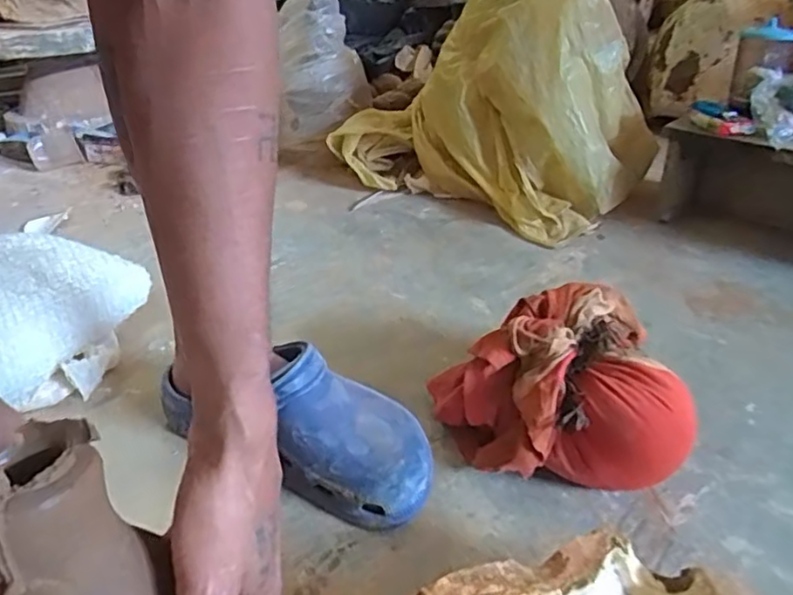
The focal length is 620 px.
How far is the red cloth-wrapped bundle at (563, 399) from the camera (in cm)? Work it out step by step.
Edges: (427, 389), (689, 390)
Real size ≈ 22.6 cm
Size in the image = sqrt((689 - 427)^2 + (390 - 389)^2) = 262 px
Distance from the camera = focal length * real size / size in the image = 620 * 22.6 / 262 = 53.5 cm
